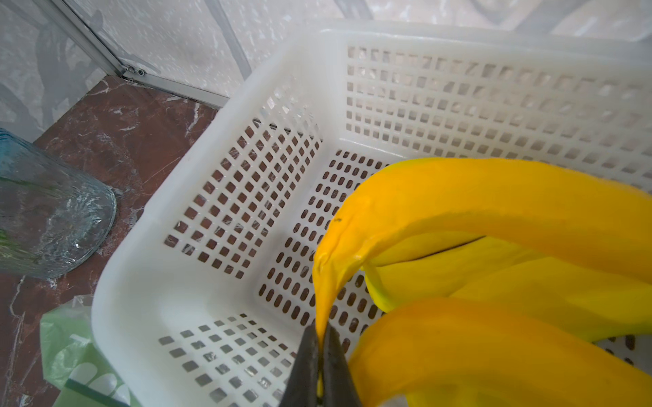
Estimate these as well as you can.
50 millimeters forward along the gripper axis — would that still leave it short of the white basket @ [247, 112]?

yes

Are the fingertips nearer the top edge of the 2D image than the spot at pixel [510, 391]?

Yes.

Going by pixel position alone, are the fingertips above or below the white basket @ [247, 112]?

The fingertips appear below the white basket @ [247, 112] in the image.

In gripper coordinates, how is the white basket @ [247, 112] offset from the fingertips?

You'd move 5.6 centimeters left, 6.9 centimeters up and 12.3 centimeters forward.

